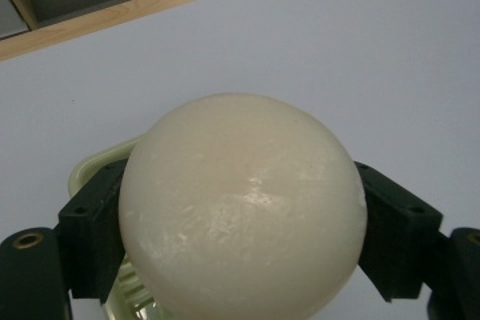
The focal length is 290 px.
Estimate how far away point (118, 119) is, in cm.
25.2
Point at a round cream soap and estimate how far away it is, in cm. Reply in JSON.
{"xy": [243, 206], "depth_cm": 6.6}
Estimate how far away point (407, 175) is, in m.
0.215
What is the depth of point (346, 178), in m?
0.073
